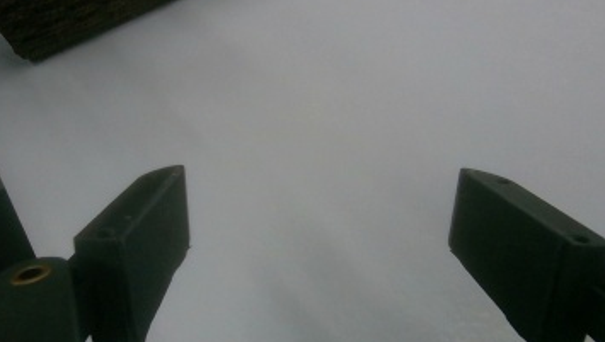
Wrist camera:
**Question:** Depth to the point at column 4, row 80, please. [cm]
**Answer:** Approximately 28.9 cm.

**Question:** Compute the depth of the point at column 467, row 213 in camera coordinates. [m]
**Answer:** It's roughly 0.093 m from the lens.

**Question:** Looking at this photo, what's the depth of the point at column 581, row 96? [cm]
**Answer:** That's 25.7 cm.

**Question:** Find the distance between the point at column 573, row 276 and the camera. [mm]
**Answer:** I'd estimate 69 mm.

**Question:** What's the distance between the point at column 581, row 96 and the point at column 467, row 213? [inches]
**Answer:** About 9.0 in apart.

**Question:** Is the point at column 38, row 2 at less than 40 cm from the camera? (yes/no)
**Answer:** yes

